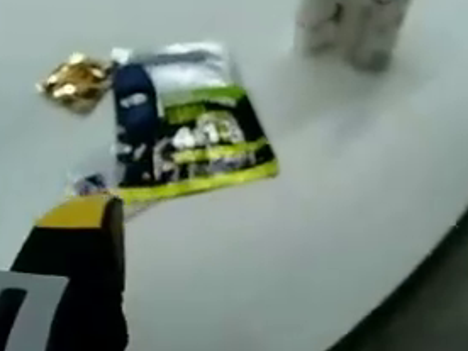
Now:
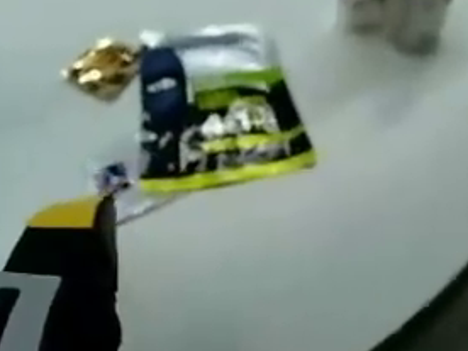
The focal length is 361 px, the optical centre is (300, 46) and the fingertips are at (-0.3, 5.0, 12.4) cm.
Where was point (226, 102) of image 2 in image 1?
[194, 116]
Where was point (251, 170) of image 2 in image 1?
[220, 178]
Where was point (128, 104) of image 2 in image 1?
[101, 117]
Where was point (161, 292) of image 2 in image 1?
[143, 294]
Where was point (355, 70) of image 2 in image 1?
[313, 91]
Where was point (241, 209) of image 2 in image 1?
[212, 215]
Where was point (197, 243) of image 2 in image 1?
[174, 246]
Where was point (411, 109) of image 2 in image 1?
[365, 126]
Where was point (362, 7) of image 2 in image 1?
[318, 30]
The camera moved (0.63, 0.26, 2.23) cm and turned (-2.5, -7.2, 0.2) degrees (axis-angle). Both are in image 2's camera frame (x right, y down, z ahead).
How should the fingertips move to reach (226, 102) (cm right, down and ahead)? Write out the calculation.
In image 1: (194, 116)
Lens distortion: too large to triangulate
Depth by eye ≈ 25.9 cm
Right of the camera ≈ -5.5 cm
Down from the camera ≈ 4.2 cm
From the fingertips = (right, down, depth) - fingertips = (-5.5, 4.2, 25.9) - (-0.3, 5.0, 12.4) = (-5.2, -0.8, 13.5) cm
Between the fingers? no
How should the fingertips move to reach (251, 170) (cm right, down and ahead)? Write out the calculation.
In image 1: (220, 178)
Lens distortion: too large to triangulate
Depth by eye ≈ 22.0 cm
Right of the camera ≈ -3.1 cm
Down from the camera ≈ 8.0 cm
From the fingertips = (right, down, depth) - fingertips = (-3.1, 8.0, 22.0) - (-0.3, 5.0, 12.4) = (-2.8, 3.0, 9.6) cm
Between the fingers? no
